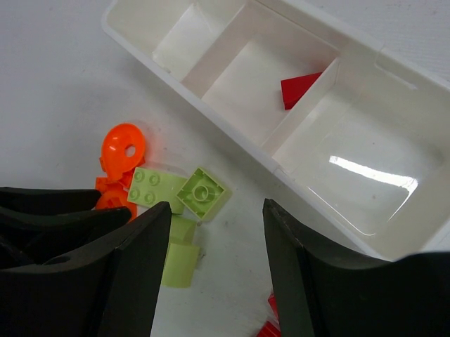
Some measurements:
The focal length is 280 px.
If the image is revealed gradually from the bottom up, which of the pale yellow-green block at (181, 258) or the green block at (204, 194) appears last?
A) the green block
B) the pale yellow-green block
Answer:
A) the green block
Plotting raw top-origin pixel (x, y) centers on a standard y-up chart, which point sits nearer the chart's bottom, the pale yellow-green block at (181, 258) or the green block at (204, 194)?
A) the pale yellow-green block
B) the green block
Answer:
B) the green block
